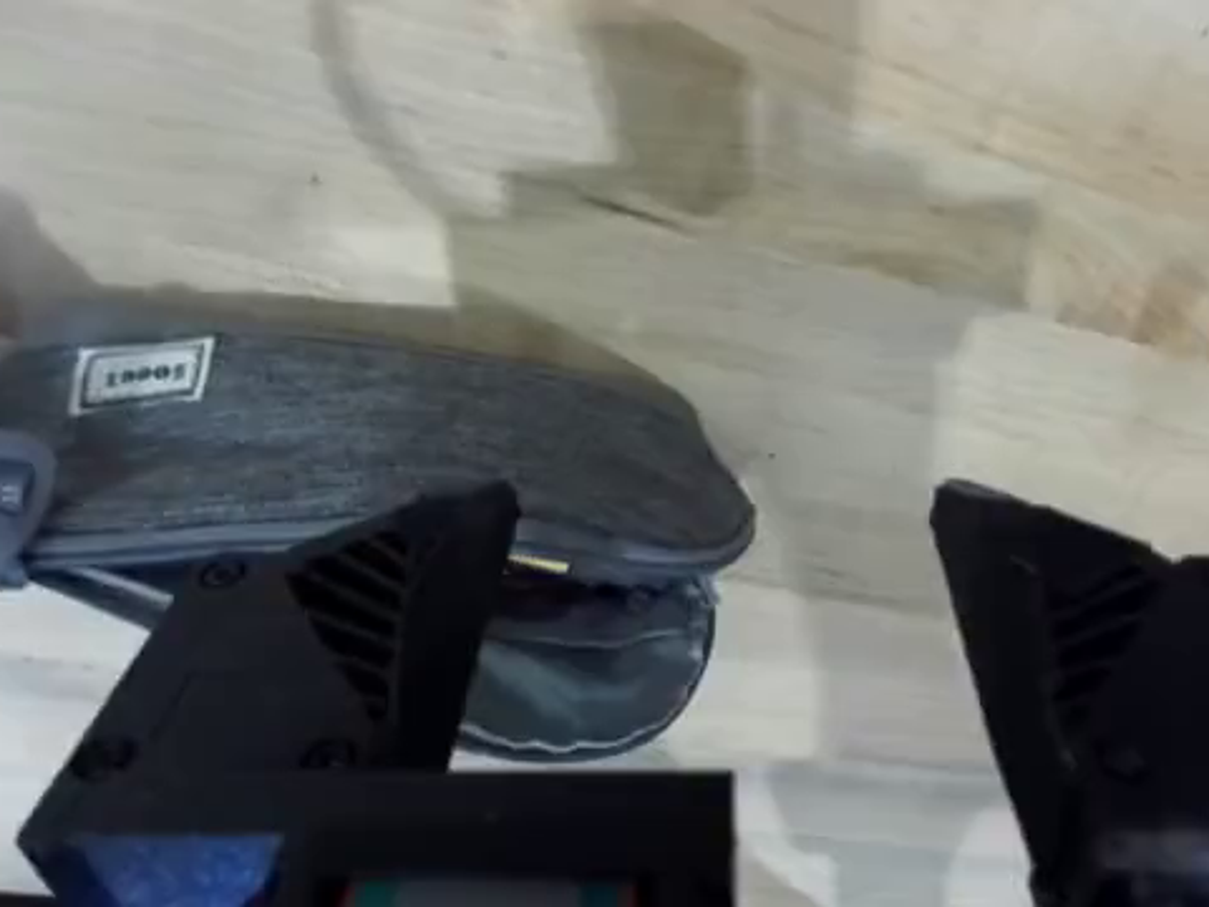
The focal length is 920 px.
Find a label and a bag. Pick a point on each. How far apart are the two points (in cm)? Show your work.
Label: pixel (157, 374), depth ~ 25.4 cm
Bag: pixel (235, 437), depth ~ 24.1 cm
Gap across the image ~ 3.3 cm
Depth gap = 25.4 - 24.1 = 1.3 cm
Straight-line distance = sqrt(gap across the image**2 + depth gap**2) = sqrt(3.3**2 + 1.3**2) = 3.5 cm
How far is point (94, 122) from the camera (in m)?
0.259
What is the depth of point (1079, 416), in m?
0.341
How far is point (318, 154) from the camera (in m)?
0.269
